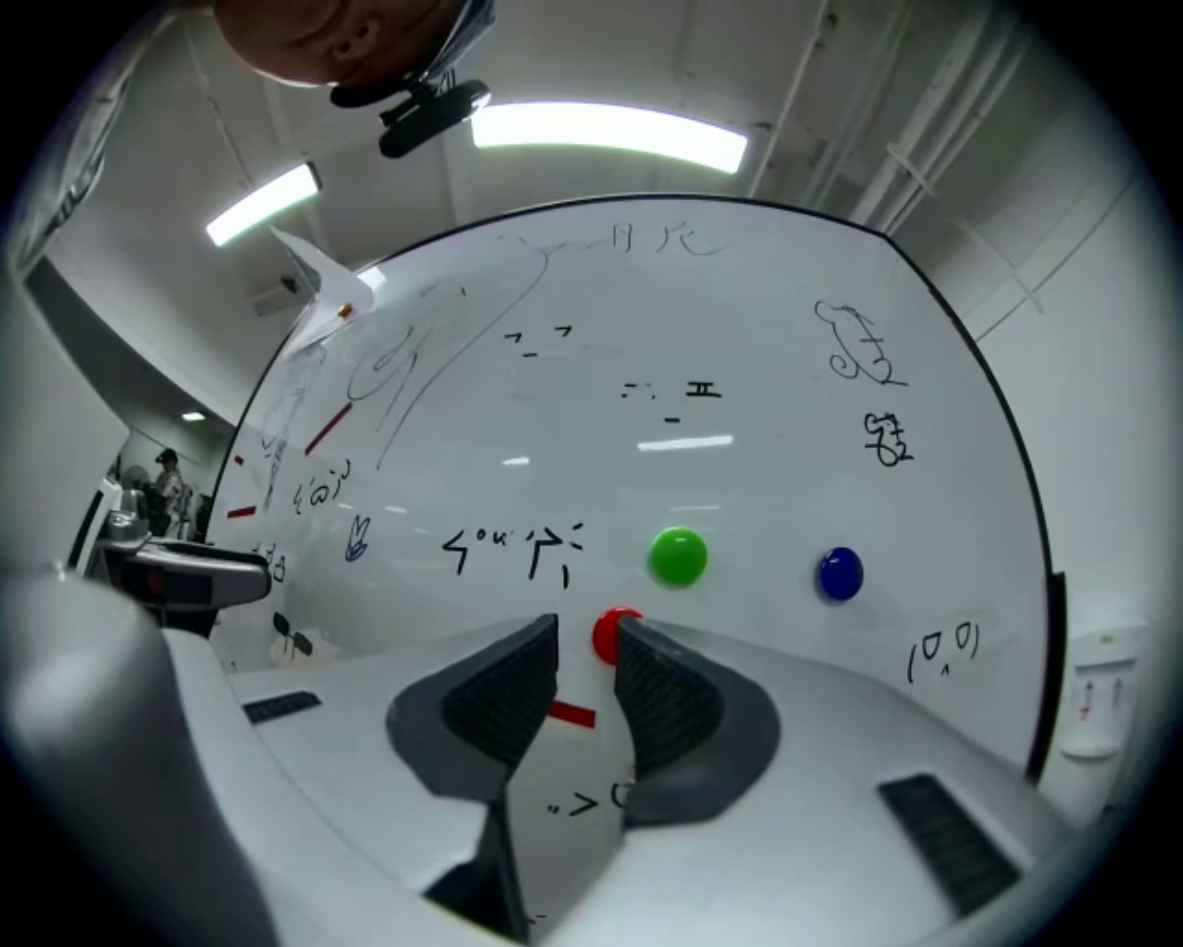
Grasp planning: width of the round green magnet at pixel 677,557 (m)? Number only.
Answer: 0.030
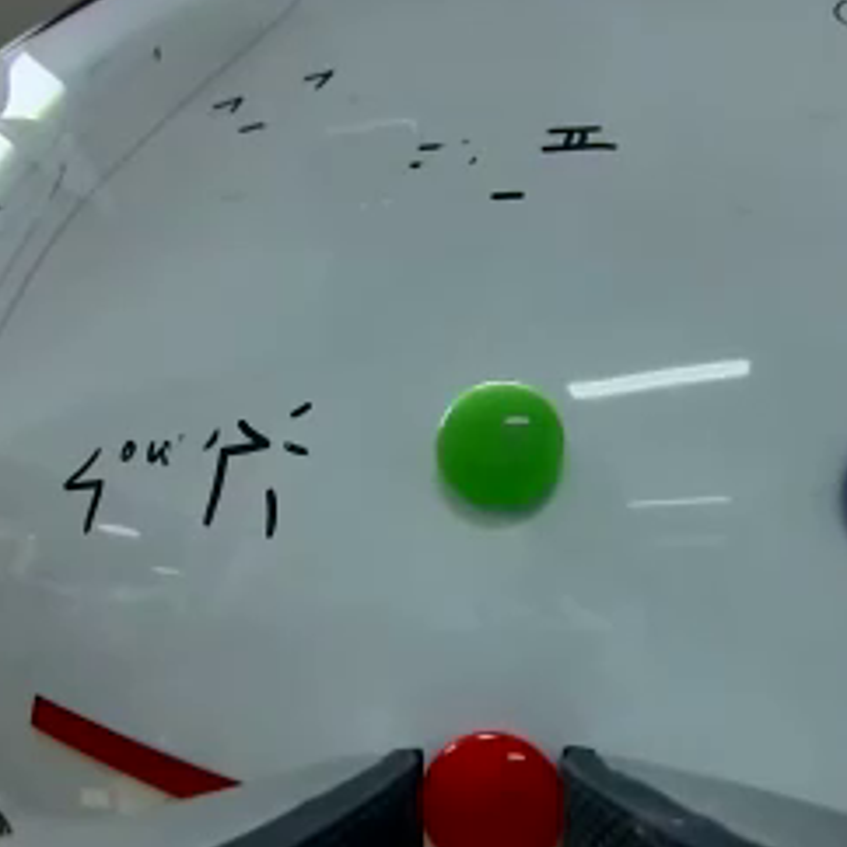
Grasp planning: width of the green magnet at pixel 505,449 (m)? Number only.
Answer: 0.028
